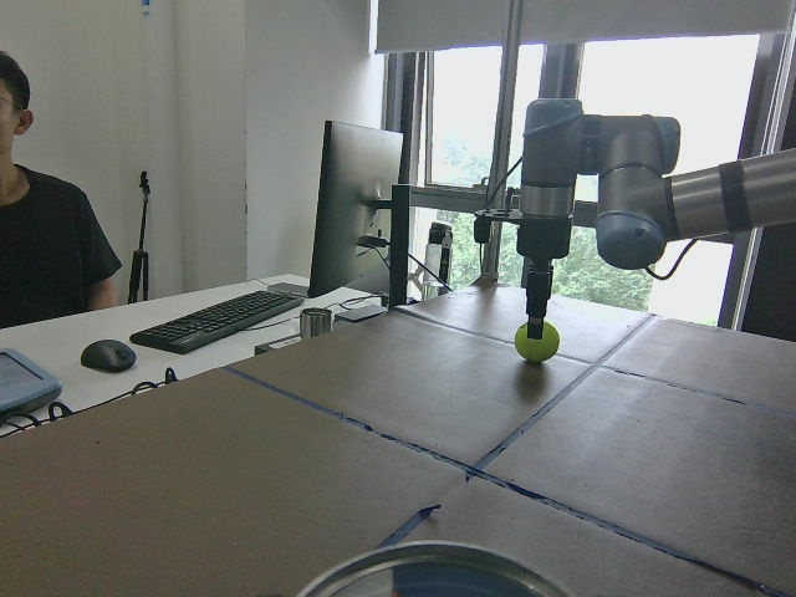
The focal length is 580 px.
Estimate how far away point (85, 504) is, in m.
0.497
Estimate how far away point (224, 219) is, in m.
2.444
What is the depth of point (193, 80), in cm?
237.7
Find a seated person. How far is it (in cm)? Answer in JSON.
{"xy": [36, 248], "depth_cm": 130.3}
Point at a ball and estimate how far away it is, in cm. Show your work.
Pixel: (541, 345)
Edge pixels: (516, 345), (560, 339)
Apparent size = √((560 − 516)² + (345 − 339)²) = 44 px
Physical size ≈ 6.7 cm
Depth = focal length × physical size ÷ apparent size = 580 × 6.7 ÷ 44 = 88.3 cm
